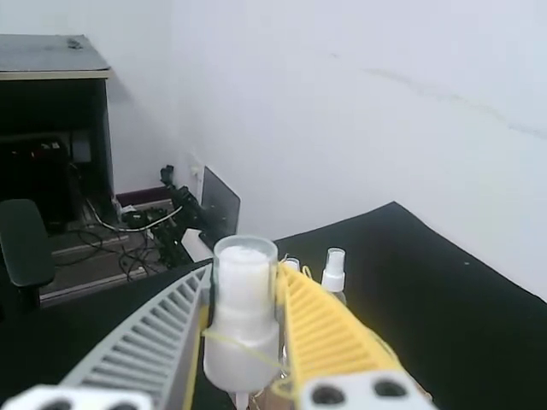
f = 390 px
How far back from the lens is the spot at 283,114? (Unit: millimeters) 1119
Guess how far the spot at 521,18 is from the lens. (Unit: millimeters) 560
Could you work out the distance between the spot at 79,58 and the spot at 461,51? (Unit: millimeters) 1529
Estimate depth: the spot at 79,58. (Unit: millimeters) 1644
